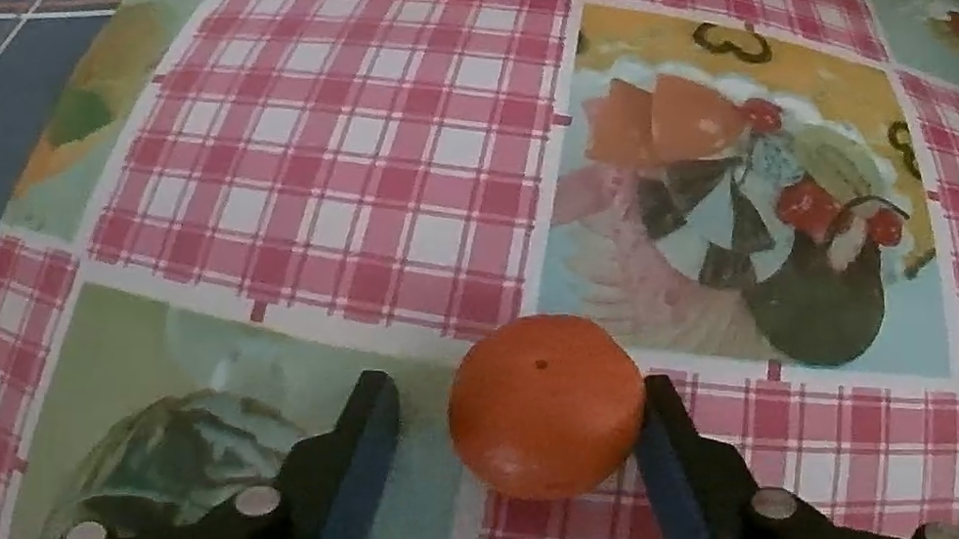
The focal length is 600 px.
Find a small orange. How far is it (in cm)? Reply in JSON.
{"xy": [548, 395], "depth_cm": 9.9}
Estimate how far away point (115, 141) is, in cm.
15.8
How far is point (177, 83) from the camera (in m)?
0.168
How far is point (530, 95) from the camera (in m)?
0.165
